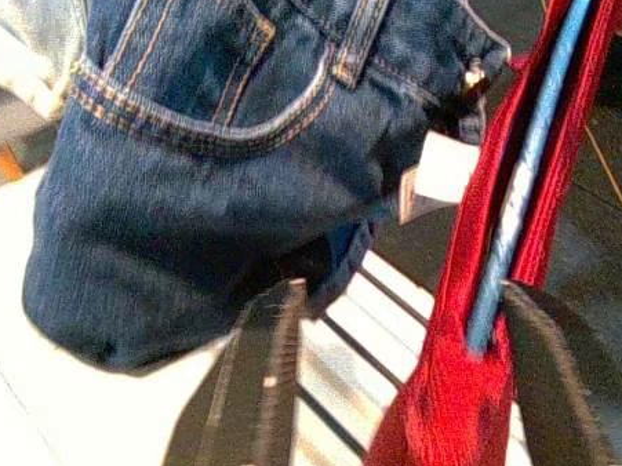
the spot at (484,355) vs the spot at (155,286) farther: spot at (155,286)
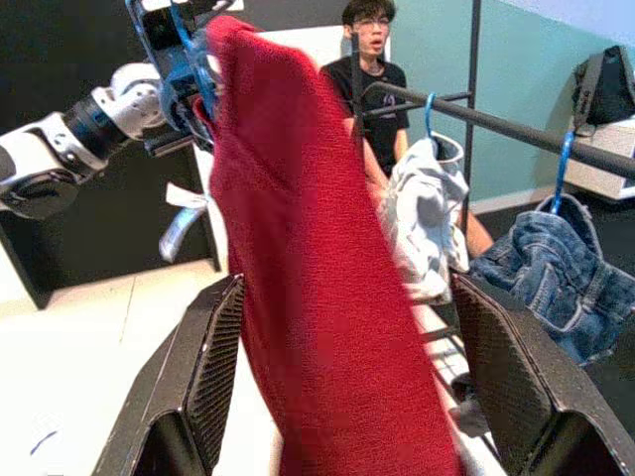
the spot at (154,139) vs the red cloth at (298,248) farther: spot at (154,139)
